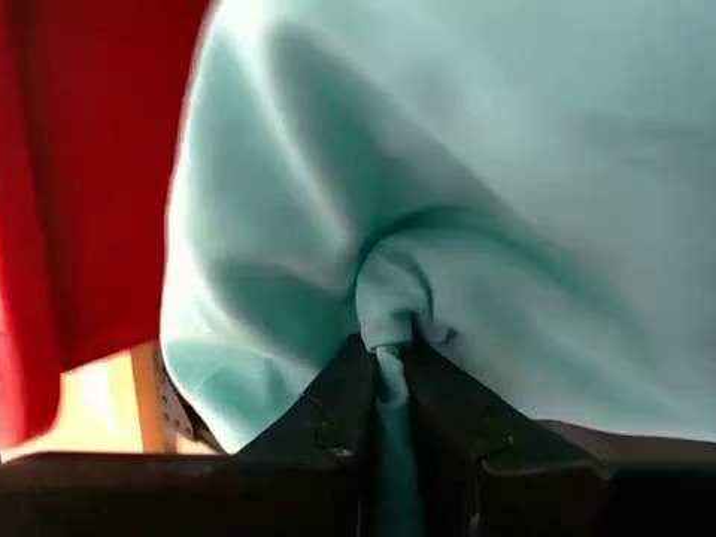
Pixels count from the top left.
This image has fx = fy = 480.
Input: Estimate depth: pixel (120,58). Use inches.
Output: 7.7 inches
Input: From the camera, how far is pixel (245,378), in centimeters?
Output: 11.2 centimeters
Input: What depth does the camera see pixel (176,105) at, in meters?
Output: 0.223 meters
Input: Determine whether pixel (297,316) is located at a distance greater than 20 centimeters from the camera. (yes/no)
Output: no
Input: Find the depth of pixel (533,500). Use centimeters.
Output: 4.5 centimeters
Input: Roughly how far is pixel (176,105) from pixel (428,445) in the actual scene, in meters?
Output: 0.205 meters
